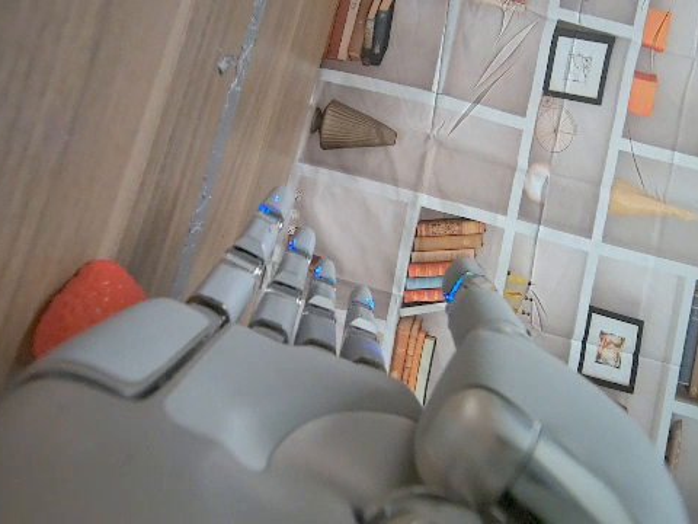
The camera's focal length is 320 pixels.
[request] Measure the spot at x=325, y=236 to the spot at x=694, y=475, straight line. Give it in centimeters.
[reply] It comes to 68.6 centimeters.
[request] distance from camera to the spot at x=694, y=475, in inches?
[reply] 21.0 inches, roughly.
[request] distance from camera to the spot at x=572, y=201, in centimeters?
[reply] 53.4 centimeters.
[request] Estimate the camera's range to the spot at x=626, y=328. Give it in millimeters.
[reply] It's about 532 millimeters away.
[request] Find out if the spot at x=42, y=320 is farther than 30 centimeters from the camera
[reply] nope
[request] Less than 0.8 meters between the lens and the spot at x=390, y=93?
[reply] yep
